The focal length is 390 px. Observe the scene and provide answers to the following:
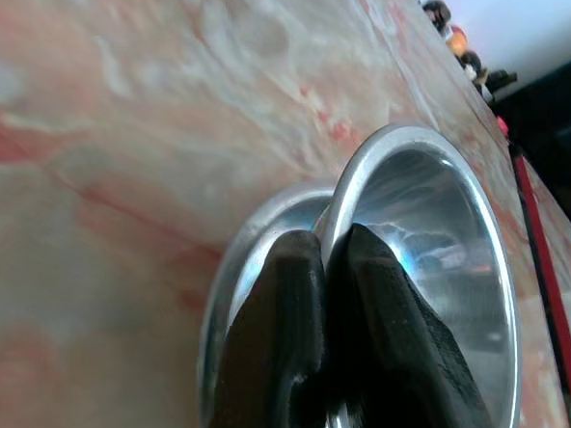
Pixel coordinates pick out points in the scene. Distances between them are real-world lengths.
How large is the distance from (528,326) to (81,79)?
1.596 ft

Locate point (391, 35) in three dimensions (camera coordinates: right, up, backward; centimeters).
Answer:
(14.4, 24.4, -53.0)

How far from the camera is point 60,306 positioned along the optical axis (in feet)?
0.430

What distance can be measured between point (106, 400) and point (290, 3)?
0.337 meters

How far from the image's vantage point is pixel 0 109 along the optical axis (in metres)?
0.146

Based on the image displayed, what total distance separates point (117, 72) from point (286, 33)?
6.83 inches

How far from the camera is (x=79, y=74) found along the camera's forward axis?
0.174 meters

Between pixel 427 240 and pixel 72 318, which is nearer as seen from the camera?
pixel 72 318

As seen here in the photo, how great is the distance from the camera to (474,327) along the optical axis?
0.162m

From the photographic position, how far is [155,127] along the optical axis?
7.47 inches

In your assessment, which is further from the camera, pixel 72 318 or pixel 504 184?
pixel 504 184

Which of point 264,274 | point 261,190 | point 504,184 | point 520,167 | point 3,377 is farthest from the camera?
point 520,167

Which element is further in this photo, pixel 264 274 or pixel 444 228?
pixel 444 228

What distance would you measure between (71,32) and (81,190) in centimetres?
8.0

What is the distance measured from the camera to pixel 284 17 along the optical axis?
32.7 cm

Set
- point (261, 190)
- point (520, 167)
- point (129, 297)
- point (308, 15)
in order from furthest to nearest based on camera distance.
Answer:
point (520, 167) > point (308, 15) > point (261, 190) > point (129, 297)

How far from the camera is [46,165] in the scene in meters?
0.148

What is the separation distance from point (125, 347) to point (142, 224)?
5.0 centimetres

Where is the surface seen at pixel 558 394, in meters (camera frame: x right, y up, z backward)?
(0.296, -0.196, -0.413)

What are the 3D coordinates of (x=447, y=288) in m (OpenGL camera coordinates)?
(0.070, -0.032, -0.167)

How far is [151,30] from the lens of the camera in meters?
0.215

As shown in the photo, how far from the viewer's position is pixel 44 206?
14.2cm

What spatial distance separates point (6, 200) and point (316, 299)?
123 millimetres
